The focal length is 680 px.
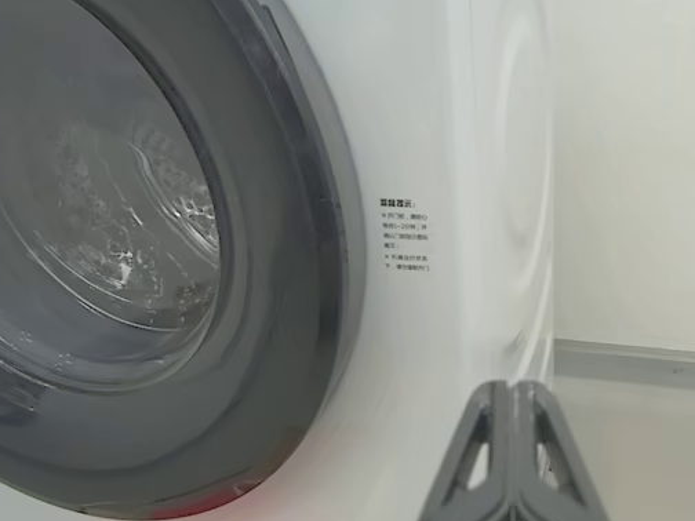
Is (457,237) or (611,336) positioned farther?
(611,336)

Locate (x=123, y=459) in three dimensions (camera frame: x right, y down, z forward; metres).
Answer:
(-0.162, 0.146, 0.517)

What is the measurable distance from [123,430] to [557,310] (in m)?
0.68

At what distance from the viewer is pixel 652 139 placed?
859mm

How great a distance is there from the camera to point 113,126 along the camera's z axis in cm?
51.9

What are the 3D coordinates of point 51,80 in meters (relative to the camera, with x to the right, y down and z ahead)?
(-0.191, -0.115, 0.522)

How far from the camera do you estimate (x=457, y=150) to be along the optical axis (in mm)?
396

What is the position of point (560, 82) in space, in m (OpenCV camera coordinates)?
(0.273, -0.230, 0.886)

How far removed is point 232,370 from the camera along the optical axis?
0.46 m

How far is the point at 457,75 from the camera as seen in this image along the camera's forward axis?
38.7cm

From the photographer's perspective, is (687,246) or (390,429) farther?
(687,246)

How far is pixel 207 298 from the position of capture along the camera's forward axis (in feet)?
1.74

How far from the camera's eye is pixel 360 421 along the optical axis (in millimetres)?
476

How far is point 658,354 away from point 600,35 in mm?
455

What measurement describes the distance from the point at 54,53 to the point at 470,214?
29.3 centimetres

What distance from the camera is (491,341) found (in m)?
0.46

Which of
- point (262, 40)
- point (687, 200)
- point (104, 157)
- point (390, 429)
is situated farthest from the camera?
point (687, 200)

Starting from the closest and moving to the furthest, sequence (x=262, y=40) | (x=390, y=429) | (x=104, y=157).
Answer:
(x=262, y=40) → (x=390, y=429) → (x=104, y=157)

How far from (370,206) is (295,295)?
69mm

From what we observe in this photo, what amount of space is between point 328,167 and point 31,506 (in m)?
0.45

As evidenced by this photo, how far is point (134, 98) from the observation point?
0.50 metres

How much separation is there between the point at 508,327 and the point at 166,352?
0.864ft

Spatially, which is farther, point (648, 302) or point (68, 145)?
point (648, 302)
